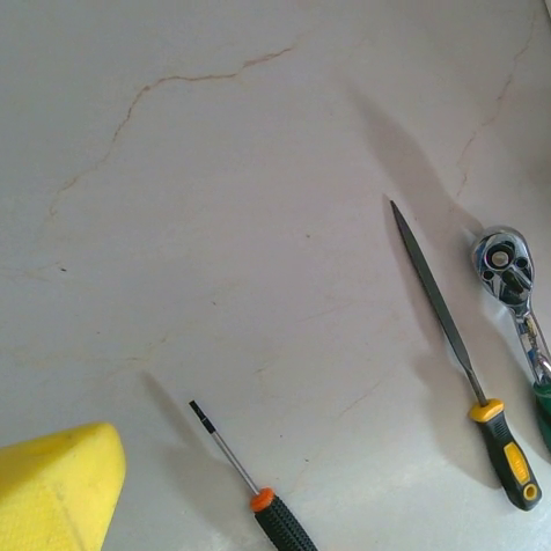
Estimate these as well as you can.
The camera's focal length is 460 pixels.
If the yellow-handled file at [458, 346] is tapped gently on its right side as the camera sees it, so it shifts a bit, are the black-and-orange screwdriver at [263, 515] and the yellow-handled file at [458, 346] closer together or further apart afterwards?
Closer together
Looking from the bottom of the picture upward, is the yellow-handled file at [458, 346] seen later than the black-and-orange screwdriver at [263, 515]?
Yes
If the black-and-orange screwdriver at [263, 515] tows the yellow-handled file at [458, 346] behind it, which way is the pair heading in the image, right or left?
Left
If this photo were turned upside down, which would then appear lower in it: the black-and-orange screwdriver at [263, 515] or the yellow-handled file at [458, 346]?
The yellow-handled file
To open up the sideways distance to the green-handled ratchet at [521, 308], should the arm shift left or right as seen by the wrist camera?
Left
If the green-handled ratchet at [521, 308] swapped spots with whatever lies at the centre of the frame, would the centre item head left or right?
Right
